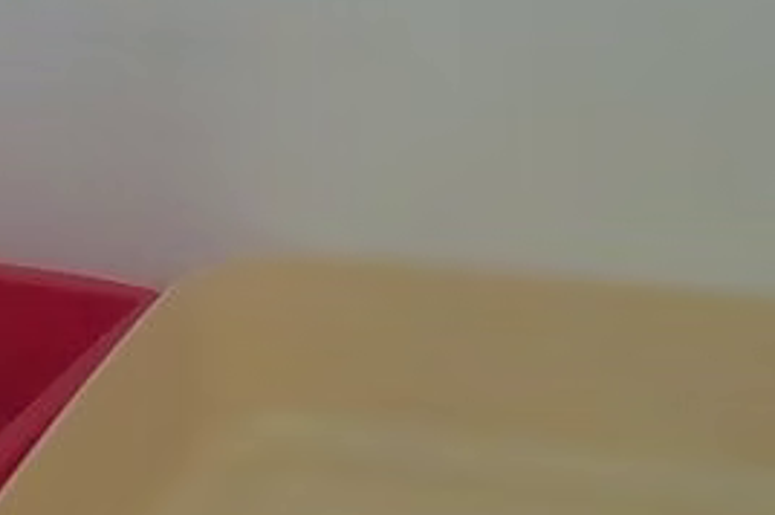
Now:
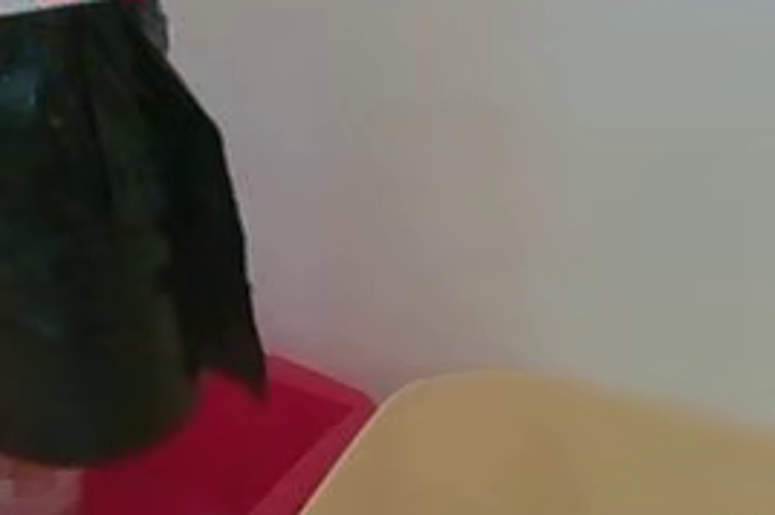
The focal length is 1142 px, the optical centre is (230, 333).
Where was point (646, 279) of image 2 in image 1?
[371, 154]
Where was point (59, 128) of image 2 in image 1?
moved
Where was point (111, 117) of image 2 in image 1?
moved
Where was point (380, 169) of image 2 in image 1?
[137, 96]
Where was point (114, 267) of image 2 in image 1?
moved
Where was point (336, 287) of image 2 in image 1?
[118, 211]
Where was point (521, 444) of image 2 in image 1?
[295, 319]
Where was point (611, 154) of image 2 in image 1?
[324, 50]
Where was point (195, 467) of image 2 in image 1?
[14, 391]
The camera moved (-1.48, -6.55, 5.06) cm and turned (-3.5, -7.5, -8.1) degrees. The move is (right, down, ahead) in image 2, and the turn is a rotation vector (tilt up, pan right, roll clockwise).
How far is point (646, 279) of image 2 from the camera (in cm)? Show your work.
In image 1: (371, 154)
Lens distortion: small
With the camera's turn undone = (371, 154) rotated by (3.5, 7.5, 8.1) degrees = (558, 109)
Parallax in y = 109 - 279 = -170 px
Pixels from centre = 109 - 333 = -224 px
Depth = (focal length * move down - pixels from centre * move ahead) / parallax = (1142 * (-6.55) - (-224) * 5.06) / (-170) = (-7480.1 - (-1133.44)) / (-170) = -6346.66 / (-170) = 37.3 cm
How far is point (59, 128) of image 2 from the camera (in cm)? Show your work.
In image 1: it moved, so can't triangulate
Depth: about 17.8 cm
